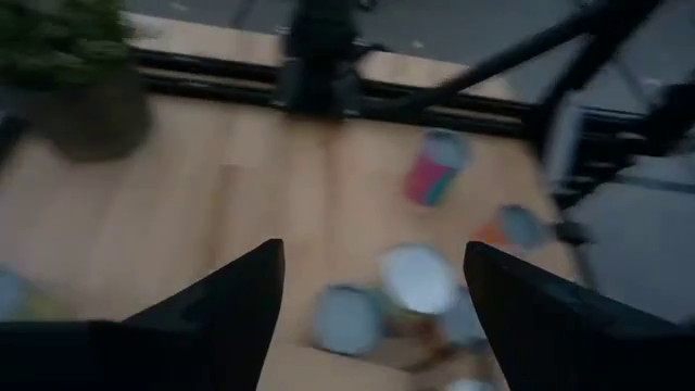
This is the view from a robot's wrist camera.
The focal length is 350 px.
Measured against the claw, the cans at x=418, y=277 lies right.
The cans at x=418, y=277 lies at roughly 313 mm from the camera.
